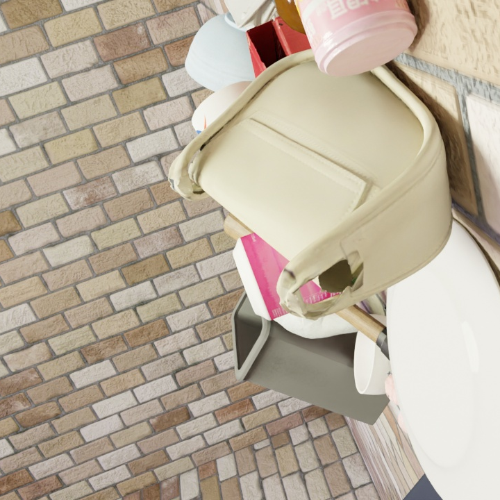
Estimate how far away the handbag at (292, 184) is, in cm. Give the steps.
Edges: (249, 84), (421, 269)
True size across the line of sight: about 18.8 cm
Apparent size = sqrt((421 - 249)^2 + (269 - 84)^2) = 253 px
Focal length: about 640 px
Distance = focal length * true size / apparent size = 640 * 18.8 / 253 = 47.6 cm
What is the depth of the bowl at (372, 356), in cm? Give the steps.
Edges: (372, 314), (371, 395)
True size across the line of sight: about 10.5 cm
Apparent size = sqrt((372 - 371)^2 + (395 - 314)^2) = 81 px
Distance = focal length * true size / apparent size = 640 * 10.5 / 81 = 83.0 cm
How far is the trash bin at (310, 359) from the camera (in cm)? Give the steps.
Edges: (233, 340), (387, 397)
True size across the line of sight: about 24.8 cm
Apparent size = sqrt((387 - 233)^2 + (397 - 340)^2) = 164 px
Distance = focal length * true size / apparent size = 640 * 24.8 / 164 = 96.8 cm
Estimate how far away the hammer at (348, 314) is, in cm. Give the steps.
Edges: (226, 217), (388, 343)
True size across the line of sight: about 23.8 cm
Apparent size = sqrt((388 - 226)^2 + (343 - 217)^2) = 205 px
Distance = focal length * true size / apparent size = 640 * 23.8 / 205 = 74.3 cm
